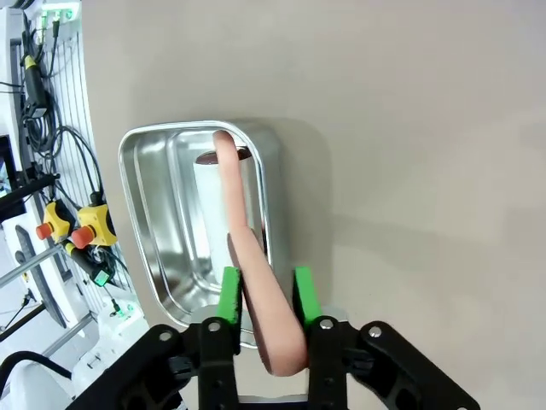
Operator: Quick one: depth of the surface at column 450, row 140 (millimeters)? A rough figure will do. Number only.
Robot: 173
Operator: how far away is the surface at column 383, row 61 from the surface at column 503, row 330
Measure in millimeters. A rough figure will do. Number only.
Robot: 235
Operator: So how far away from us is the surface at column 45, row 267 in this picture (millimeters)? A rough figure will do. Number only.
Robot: 804
